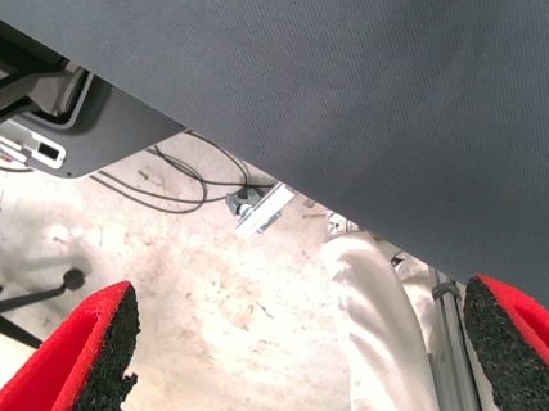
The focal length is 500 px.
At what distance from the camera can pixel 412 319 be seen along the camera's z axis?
1.04 metres

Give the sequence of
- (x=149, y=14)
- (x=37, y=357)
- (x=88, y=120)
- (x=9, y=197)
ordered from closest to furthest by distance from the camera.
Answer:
(x=37, y=357) < (x=149, y=14) < (x=88, y=120) < (x=9, y=197)

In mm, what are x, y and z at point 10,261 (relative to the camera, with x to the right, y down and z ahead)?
(-936, 198, 1729)

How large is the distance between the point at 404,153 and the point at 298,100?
1.79 inches

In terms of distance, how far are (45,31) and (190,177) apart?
1220 mm

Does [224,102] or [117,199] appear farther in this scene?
[117,199]

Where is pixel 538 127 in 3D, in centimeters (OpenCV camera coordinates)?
(9.4, -2.8, 17.6)

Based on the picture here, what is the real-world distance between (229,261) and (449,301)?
73.4cm

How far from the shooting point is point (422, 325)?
3.486 feet

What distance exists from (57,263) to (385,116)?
5.691 feet

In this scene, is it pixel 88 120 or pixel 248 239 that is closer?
pixel 88 120

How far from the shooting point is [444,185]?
0.646 ft

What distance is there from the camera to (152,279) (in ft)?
5.53

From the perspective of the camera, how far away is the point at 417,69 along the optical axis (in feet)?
0.55

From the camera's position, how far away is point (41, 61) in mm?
737

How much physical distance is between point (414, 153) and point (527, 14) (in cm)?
6.0

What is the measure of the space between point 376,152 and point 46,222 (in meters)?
1.60

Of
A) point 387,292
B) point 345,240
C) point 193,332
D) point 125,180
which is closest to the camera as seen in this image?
point 387,292

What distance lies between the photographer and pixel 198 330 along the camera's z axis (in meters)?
1.84

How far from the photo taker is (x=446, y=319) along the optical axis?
101.7 cm

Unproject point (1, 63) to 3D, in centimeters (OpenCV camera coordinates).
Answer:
(-39.1, -20.4, 68.1)

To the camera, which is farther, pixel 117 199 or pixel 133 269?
pixel 133 269

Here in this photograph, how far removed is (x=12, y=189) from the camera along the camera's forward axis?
151.5cm
